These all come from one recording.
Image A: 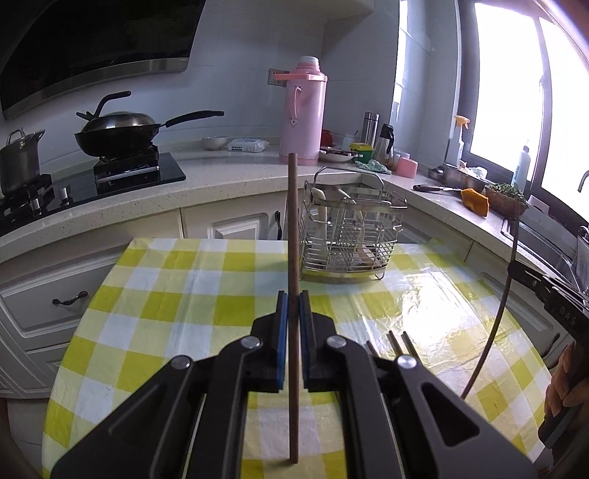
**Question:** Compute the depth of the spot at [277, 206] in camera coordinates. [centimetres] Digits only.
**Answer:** 63.4

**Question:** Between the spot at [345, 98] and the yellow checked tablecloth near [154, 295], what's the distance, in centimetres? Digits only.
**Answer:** 114.6

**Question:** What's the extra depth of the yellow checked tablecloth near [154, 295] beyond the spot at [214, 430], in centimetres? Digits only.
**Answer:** 26.0

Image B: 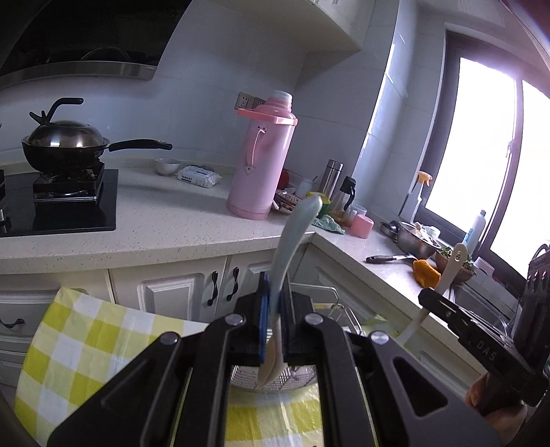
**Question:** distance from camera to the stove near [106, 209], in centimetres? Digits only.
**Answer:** 38.6

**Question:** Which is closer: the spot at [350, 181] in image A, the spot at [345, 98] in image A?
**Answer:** spot at [350, 181] in image A

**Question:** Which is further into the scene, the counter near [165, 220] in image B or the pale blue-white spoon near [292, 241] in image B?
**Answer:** counter

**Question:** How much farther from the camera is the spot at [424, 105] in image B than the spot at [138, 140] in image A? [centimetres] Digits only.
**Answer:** 29.6

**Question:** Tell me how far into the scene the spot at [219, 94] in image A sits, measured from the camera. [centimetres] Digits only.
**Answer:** 84.4

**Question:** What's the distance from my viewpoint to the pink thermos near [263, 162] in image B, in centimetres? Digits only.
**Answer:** 54.4

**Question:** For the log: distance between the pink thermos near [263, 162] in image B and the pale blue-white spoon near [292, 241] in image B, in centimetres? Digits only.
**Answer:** 48.6

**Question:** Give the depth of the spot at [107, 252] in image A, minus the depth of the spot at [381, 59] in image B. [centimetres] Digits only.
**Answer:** -22.9

